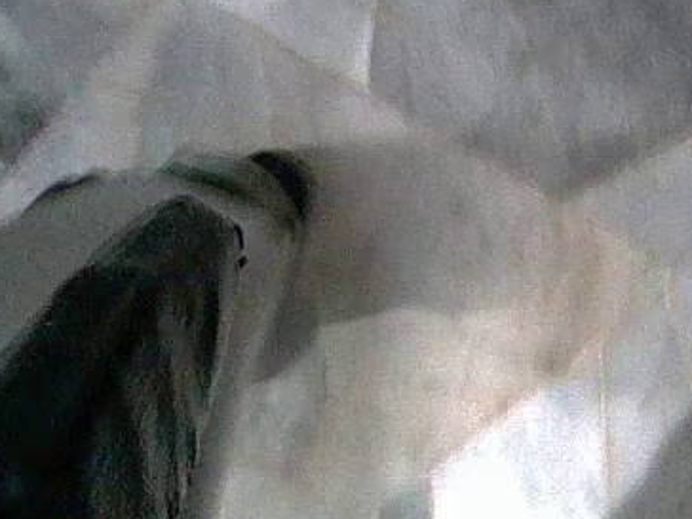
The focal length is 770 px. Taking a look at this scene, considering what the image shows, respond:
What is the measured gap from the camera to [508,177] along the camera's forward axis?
2.126 feet

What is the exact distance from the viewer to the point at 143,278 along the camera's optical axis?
0.08 meters

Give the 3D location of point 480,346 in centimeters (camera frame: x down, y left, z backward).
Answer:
(7.6, -11.8, -67.5)

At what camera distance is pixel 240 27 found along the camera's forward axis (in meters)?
0.61

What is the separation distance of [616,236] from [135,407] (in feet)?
2.12

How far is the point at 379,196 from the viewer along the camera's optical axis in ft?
2.10

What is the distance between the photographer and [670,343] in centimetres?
69.1

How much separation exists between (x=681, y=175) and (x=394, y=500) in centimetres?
38.4

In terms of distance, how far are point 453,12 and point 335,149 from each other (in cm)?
14.9

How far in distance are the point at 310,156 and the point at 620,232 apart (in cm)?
28.0

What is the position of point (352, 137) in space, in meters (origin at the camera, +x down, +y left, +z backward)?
(-0.100, -0.006, -0.632)

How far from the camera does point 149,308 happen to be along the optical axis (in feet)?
0.25

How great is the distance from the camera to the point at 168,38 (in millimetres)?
610

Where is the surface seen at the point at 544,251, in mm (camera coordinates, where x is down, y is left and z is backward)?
(-7, -173, -662)

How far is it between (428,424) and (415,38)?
330 millimetres

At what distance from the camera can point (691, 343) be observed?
0.69 meters

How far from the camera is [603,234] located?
0.67 metres

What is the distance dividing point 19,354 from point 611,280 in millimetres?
657
